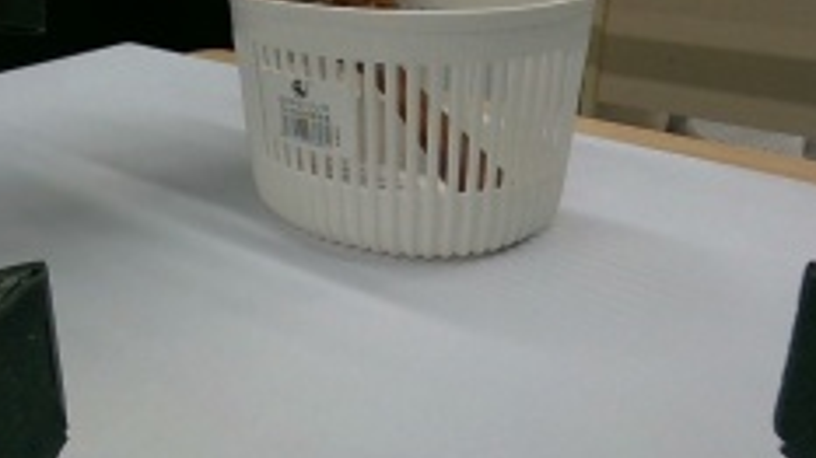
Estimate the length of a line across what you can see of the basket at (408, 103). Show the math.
Real size ≈ 14.3 cm
Edge pixels: (243, 77), (590, 30)
Apparent size = sqrt((590 - 243)^2 + (77 - 30)^2) = 350 px
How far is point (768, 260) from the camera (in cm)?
31.3
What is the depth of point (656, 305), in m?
0.283
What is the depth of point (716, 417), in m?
0.225
